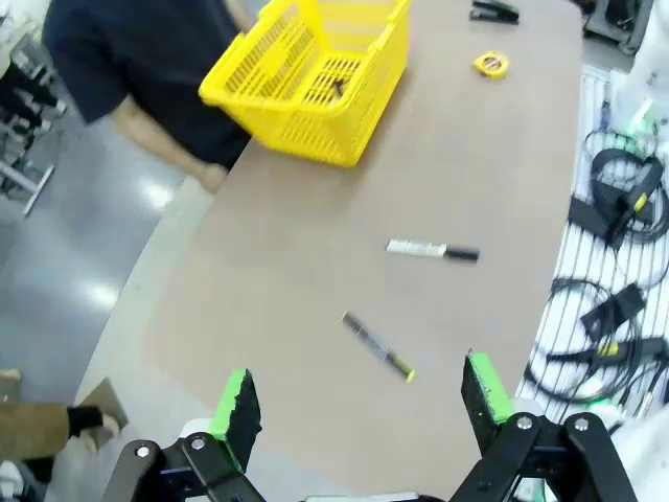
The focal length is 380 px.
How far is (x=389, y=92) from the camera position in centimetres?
64.5

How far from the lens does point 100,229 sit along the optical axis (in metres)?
2.071

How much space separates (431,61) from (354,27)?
170 mm

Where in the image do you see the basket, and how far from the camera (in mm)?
(350, 141), 558 mm

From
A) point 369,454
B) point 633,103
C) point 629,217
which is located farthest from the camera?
point 633,103

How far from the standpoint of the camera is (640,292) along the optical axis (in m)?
0.551

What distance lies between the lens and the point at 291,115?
0.504 m

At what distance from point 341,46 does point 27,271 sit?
2.778 m

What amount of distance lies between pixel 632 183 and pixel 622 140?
11.9 centimetres

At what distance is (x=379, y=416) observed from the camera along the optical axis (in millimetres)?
485

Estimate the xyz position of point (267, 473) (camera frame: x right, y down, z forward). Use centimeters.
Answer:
(-25.9, 85.1, 129.4)

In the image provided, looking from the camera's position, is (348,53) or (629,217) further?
(348,53)

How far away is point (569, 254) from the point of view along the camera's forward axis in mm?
629

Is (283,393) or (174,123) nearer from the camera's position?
(283,393)

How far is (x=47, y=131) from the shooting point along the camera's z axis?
2815 mm

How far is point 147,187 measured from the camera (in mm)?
2077

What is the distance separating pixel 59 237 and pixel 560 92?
2.855 m

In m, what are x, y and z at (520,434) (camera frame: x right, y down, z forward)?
(0.050, 0.048, 0.086)
